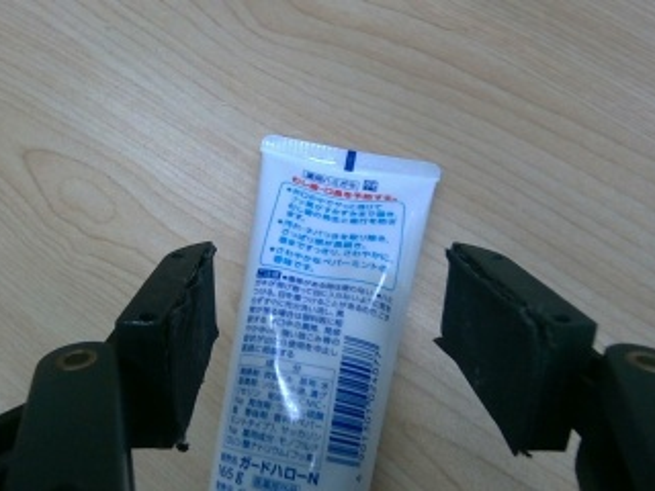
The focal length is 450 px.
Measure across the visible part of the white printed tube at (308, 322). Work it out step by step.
Physical size ~ 4.7 cm
Endpoints: (240, 312), (400, 336)
Apparent size = sqrt((400 - 240)**2 + (336 - 312)**2) = 162 px
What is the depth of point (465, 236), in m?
0.152
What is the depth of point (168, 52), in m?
0.173
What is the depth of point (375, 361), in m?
0.122
